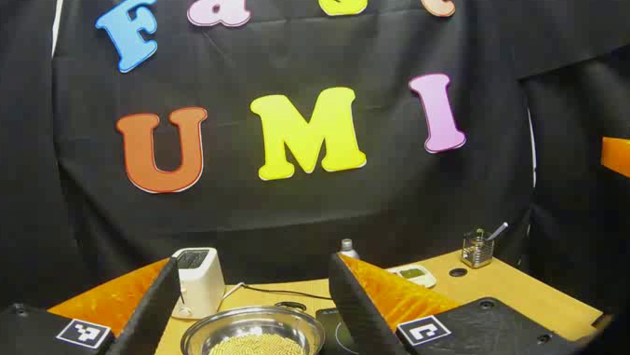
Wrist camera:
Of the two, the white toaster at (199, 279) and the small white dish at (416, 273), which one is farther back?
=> The small white dish.
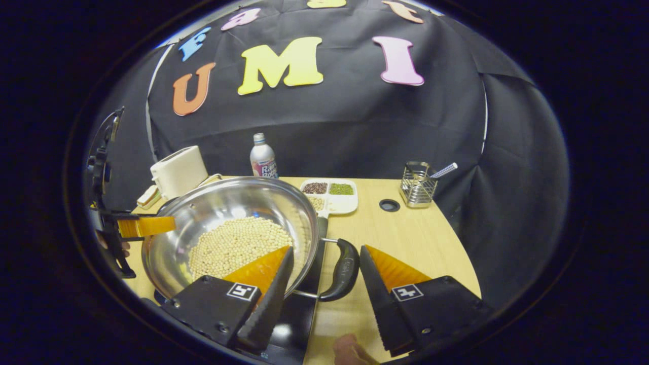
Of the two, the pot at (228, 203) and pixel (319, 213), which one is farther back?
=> Pixel (319, 213).
